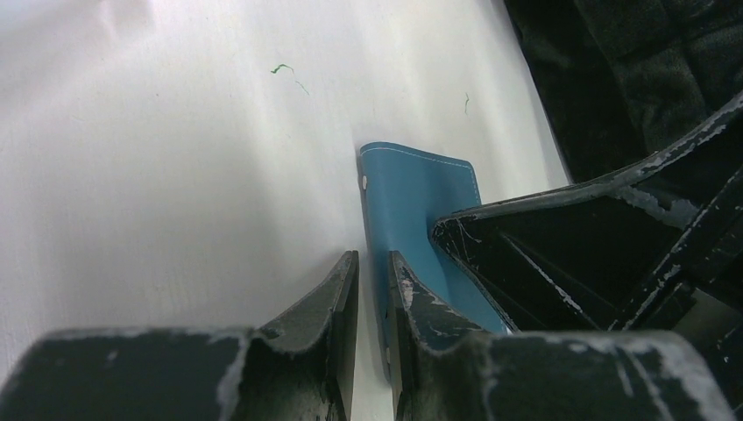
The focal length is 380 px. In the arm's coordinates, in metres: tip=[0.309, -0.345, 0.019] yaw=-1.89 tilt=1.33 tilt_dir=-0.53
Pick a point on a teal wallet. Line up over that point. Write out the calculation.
Teal wallet: pixel (421, 189)
Going straight down, the gripper lands at: (354, 264)
Gap right in the image ≈ 0.026 m
Gap up in the image ≈ 0.036 m
Image right, in the arm's axes = (cos(yaw), sin(yaw)) = (cos(-1.89), sin(-1.89)) = (-0.314, -0.949)
Image up, in the arm's axes = (-sin(yaw), cos(yaw)) = (0.949, -0.314)
Move = gap right · image right + gap up · image up = 0.026 · (-0.314, -0.949) + 0.036 · (0.949, -0.314) = (0.026, -0.036) m
Goal = tip + move = (0.309, -0.345) + (0.026, -0.036) = (0.335, -0.381) m
Distance to move = √(0.026² + (-0.036)²) = 0.044 m
Lined up to begin with (within 0.02 m)? 0.044 ≥ 0.02, so no
